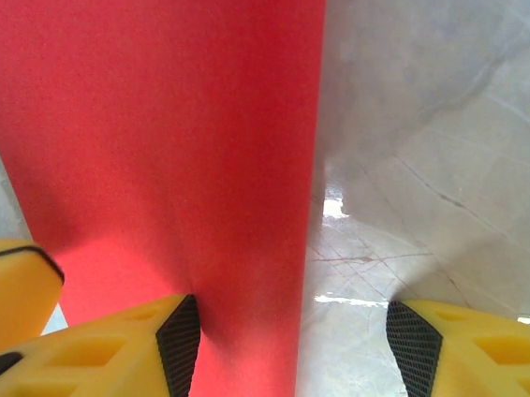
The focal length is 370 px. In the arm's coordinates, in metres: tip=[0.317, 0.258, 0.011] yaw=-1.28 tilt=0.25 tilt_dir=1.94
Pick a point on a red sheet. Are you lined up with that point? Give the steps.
Red sheet: pixel (158, 71)
Spot straight below the gripper: (299, 307)
Error right in the image ~ -0.028 m
Error up in the image ~ 0.059 m
Image right, in the arm's axes = (cos(yaw), sin(yaw)) = (cos(-1.28), sin(-1.28)) = (0.287, -0.958)
Image up, in the arm's axes = (-sin(yaw), cos(yaw)) = (0.958, 0.287)
Move = error right * image right + error up * image up = -0.028 * (0.287, -0.958) + 0.059 * (0.958, 0.287) = (0.048, 0.044) m
Target = tip + move = (0.317, 0.258) + (0.048, 0.044) = (0.365, 0.302) m
Distance to move = sqrt(0.048**2 + 0.044**2) = 0.065 m
Lined up (within 0.02 m)? 0.065 >= 0.02, so no
